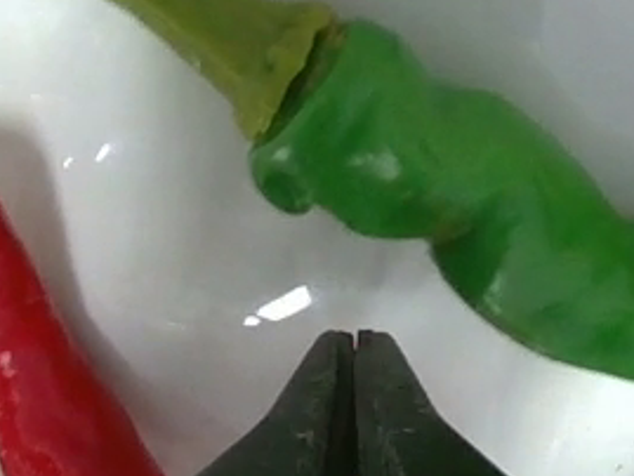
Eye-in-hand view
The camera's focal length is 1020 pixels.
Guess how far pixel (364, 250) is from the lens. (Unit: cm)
I'd say 15.1 cm.
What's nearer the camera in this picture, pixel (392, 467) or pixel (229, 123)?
Pixel (392, 467) sits closer.
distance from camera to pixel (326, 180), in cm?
Somewhere near 11.5 cm.
